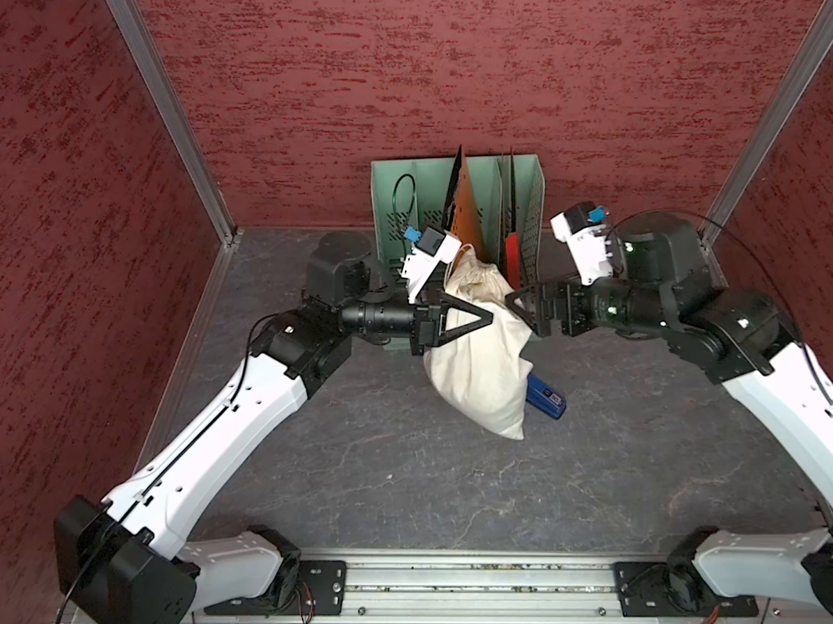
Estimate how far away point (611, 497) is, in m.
0.846
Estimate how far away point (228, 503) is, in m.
0.838
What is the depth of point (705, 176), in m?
1.148
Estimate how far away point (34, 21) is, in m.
0.684
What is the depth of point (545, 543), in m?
0.803
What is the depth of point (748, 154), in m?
1.066
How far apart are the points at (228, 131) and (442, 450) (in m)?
0.778
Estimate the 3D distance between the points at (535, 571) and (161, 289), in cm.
85.8
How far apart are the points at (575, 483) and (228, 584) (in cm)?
55.2
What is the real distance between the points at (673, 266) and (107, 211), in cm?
86.2
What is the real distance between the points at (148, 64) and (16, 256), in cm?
44.8
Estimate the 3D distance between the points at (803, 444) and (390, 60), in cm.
84.5
